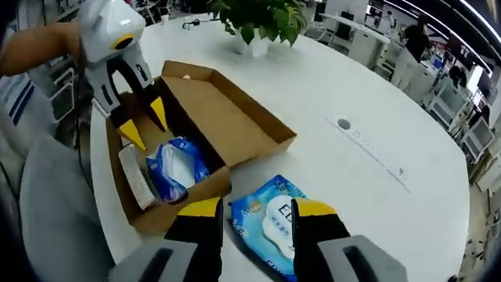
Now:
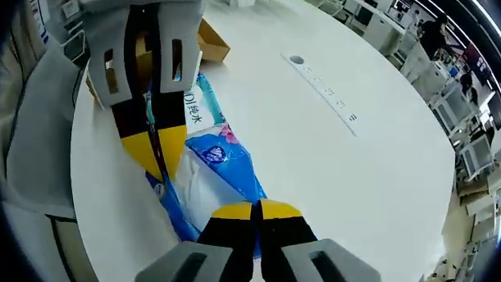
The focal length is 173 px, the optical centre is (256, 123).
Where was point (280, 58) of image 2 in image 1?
[330, 126]
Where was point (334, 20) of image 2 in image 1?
[341, 55]
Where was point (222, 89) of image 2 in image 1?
[300, 184]
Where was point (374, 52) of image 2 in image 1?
[385, 83]
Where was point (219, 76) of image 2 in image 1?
[288, 167]
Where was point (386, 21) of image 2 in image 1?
[369, 34]
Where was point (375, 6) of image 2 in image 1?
[352, 18]
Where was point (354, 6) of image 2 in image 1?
[334, 24]
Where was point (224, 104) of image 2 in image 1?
hidden
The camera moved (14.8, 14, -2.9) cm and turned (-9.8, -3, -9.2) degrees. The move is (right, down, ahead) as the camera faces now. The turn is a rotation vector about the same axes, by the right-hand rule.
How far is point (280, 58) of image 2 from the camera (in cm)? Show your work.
Same point in image 1: (330, 126)
Lens distortion: too large to triangulate
Estimated depth ≈ 42.7 cm
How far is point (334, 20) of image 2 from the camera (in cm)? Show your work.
Same point in image 1: (341, 55)
Lens distortion: too large to triangulate
Estimated depth ≈ 75.8 cm
